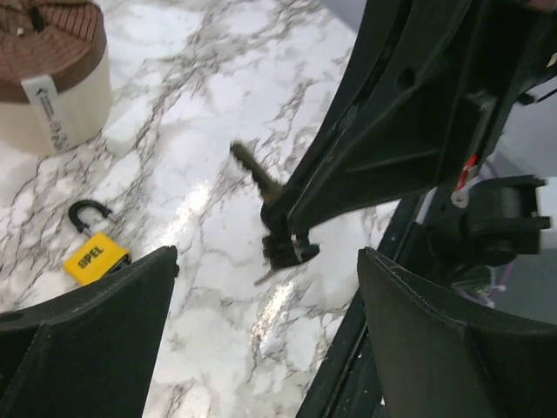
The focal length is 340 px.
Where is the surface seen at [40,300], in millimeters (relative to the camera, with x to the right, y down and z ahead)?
(-210, 76, 294)

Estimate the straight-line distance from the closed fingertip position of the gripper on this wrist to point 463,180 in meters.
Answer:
0.106

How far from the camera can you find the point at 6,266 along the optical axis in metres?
0.293

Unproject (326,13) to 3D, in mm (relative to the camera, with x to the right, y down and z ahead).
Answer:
(76, -331, 560)

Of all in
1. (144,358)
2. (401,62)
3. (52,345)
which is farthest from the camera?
(401,62)

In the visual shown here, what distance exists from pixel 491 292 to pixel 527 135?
0.306 meters

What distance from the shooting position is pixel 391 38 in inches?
5.58

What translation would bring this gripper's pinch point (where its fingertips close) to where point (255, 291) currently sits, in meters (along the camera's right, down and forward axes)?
(-0.021, 0.065, 0.217)

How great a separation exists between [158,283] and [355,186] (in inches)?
3.98

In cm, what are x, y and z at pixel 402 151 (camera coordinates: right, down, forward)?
(5.9, -3.0, 16.4)

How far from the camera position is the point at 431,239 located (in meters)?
0.457

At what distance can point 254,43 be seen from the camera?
48.0cm

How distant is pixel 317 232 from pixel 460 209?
0.735 feet

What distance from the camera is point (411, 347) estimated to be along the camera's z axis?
0.293 ft

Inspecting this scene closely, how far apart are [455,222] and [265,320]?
26.2 centimetres

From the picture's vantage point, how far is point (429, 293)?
3.60 inches

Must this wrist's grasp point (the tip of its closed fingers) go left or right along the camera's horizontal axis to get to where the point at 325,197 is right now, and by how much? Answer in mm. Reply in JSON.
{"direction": "right", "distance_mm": 27}

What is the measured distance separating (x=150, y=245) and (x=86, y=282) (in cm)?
6.9

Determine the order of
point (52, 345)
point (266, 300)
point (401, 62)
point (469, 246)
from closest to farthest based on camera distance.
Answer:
point (52, 345) → point (401, 62) → point (266, 300) → point (469, 246)

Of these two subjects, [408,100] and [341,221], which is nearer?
[408,100]

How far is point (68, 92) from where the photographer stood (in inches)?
10.81

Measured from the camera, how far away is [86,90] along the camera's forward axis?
0.292 meters

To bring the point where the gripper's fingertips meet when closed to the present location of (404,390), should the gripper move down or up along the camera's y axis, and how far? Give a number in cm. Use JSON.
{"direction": "down", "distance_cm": 3.1}

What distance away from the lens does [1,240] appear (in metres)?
0.298

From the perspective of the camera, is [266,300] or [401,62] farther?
[266,300]

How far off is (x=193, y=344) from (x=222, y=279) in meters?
0.069

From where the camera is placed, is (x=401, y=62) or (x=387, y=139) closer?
(x=401, y=62)
